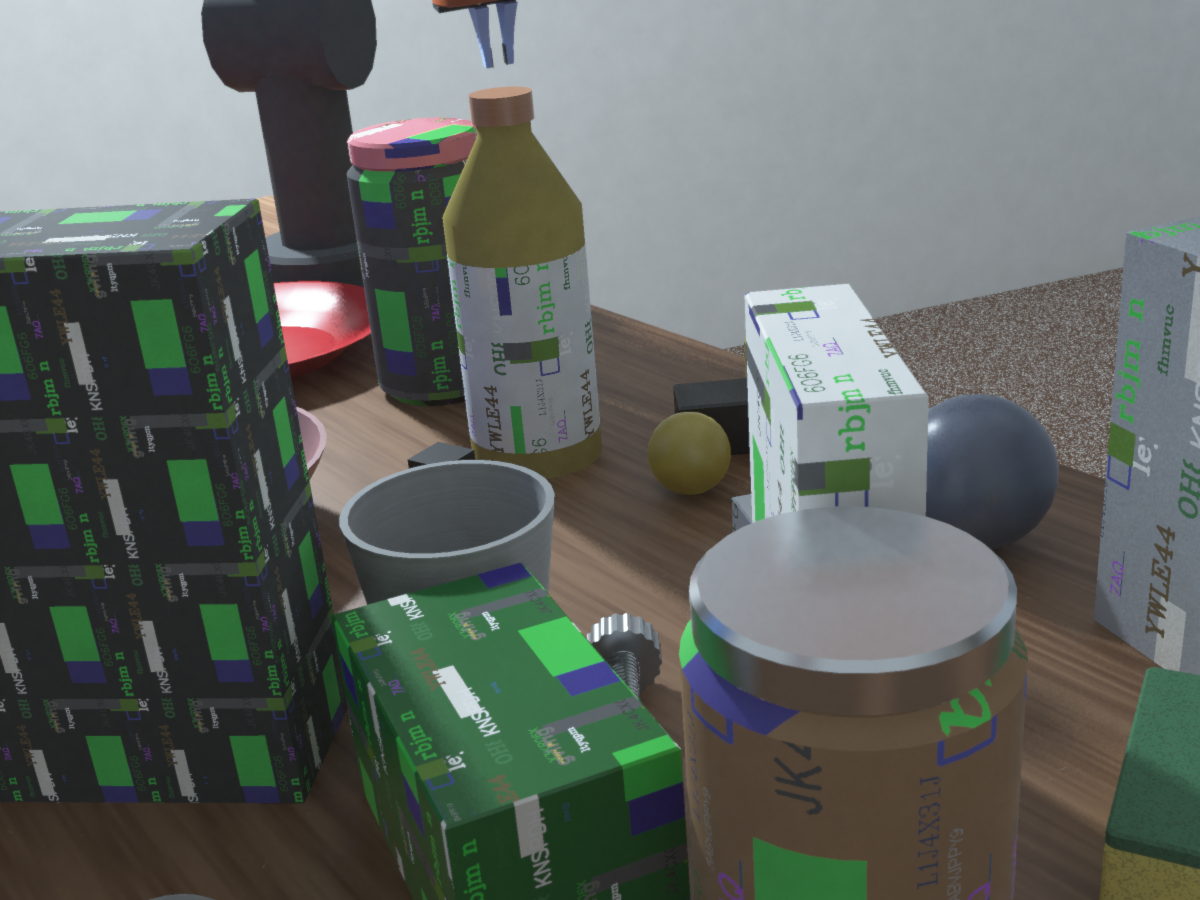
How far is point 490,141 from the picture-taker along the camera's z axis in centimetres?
64.2

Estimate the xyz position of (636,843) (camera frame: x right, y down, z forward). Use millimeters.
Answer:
(10, 106, 371)

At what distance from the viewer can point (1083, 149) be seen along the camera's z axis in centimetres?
357.2

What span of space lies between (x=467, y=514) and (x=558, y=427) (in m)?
0.16

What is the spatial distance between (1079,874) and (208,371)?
0.981ft

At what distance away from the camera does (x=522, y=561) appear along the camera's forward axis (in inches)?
18.57

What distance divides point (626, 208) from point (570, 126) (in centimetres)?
23.9

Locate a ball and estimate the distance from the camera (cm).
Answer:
(989,468), 55.2 cm

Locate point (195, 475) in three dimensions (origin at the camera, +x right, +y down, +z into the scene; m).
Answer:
(-0.123, 0.008, 0.418)

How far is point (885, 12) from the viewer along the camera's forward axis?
3.23 meters

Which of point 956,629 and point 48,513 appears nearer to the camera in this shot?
point 956,629

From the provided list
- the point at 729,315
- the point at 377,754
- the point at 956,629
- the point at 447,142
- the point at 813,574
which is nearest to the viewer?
the point at 956,629

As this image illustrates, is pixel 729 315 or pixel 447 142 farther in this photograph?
pixel 729 315

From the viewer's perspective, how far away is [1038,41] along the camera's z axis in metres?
3.41

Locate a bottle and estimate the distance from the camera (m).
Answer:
(521, 296), 0.650 m

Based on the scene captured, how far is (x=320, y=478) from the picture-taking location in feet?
2.33

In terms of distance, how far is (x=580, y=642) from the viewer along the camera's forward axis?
0.42 metres

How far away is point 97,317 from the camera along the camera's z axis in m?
0.40

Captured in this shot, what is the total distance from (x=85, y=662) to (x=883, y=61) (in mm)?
3117
